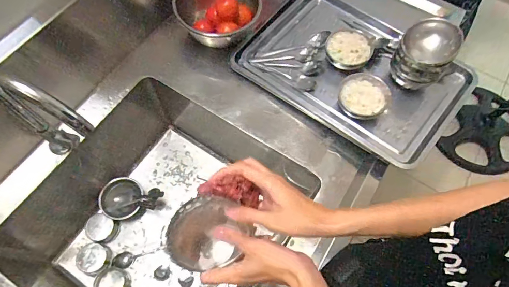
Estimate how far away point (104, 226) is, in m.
0.877
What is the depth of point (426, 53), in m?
0.672
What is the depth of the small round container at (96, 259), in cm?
86.0
